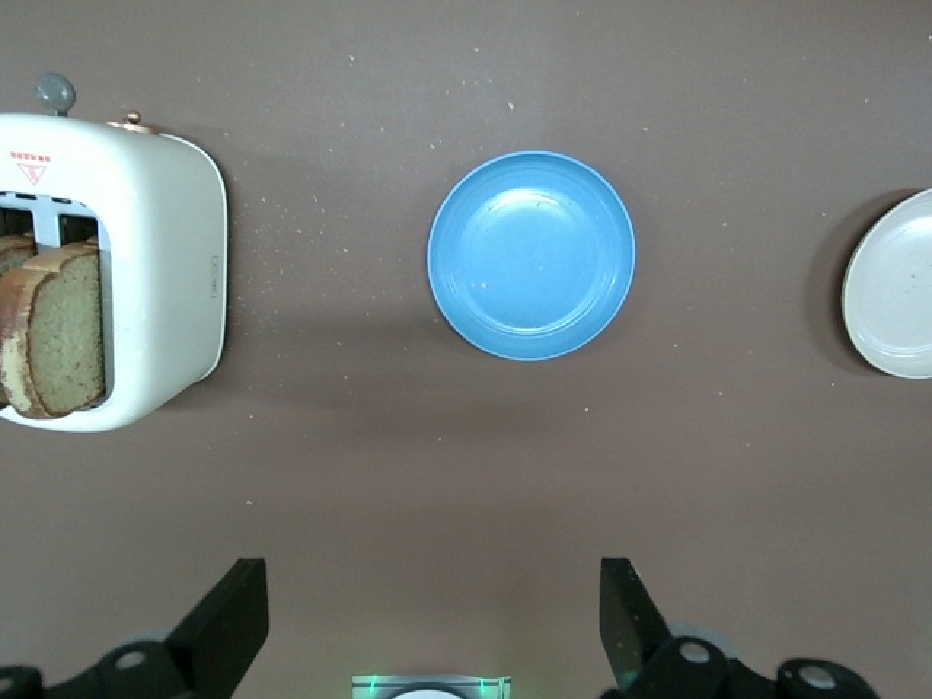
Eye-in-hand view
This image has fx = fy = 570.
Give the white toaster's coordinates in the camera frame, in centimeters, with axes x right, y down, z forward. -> (-23.0, -11.5, 37.9)
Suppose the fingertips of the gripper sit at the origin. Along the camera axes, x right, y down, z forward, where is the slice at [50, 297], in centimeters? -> (-24.6, -9.8, 17.7)
